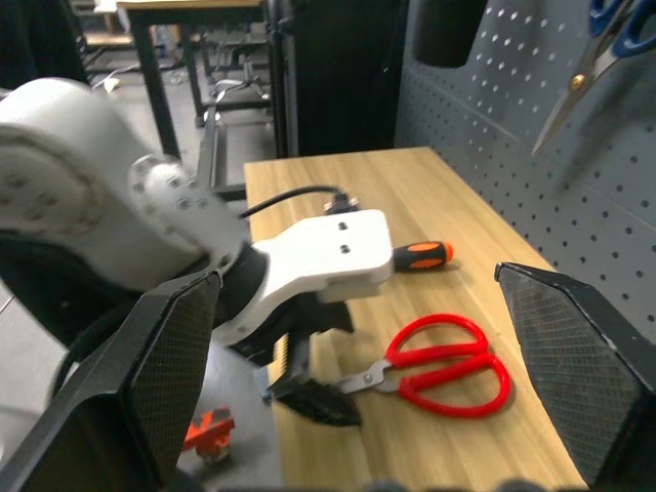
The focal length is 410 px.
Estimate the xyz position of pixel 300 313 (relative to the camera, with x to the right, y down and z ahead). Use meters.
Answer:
(-0.014, 0.040, 0.247)

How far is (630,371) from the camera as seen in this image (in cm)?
6.0

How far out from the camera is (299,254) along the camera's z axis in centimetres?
23.3

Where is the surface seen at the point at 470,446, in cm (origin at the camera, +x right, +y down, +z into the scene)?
(9.9, 13.4, 26.8)

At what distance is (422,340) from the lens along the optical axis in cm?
33.3

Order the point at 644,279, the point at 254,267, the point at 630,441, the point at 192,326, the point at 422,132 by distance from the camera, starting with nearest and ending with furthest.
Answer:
1. the point at 630,441
2. the point at 192,326
3. the point at 254,267
4. the point at 644,279
5. the point at 422,132

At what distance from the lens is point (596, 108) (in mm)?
324

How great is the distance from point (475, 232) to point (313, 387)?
30.0 cm

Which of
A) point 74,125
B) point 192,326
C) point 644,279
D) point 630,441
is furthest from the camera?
point 644,279

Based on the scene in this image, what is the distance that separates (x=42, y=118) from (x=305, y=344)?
0.18 meters

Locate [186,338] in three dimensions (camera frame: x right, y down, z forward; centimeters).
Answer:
(-2.8, 1.8, 8.0)

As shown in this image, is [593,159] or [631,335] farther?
[593,159]

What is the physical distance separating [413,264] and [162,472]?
13.64 inches

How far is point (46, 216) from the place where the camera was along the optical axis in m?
0.17

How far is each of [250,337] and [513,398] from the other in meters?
0.20

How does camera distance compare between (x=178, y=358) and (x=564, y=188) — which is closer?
(x=178, y=358)

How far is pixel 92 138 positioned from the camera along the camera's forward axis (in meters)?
0.17

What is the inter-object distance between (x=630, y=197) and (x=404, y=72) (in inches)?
20.09

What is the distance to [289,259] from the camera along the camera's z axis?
23.1 cm

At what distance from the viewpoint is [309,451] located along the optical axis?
0.864ft

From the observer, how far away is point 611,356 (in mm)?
64

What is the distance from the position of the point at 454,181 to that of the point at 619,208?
0.26 m

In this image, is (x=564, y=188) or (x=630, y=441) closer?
(x=630, y=441)
